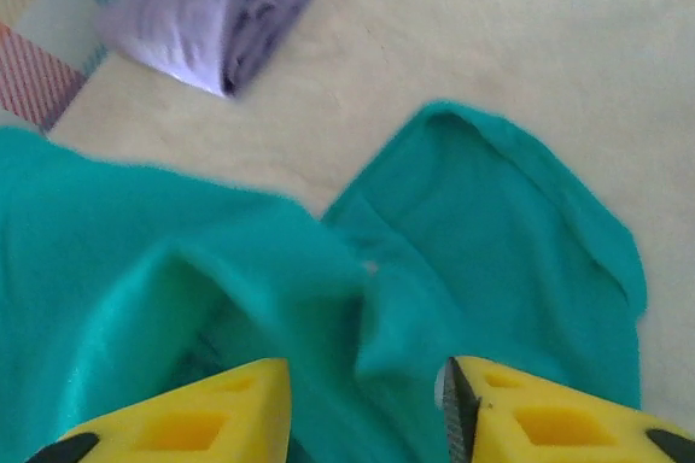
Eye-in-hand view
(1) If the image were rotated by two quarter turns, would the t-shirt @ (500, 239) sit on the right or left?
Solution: left
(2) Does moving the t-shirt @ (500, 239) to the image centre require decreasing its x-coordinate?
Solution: yes
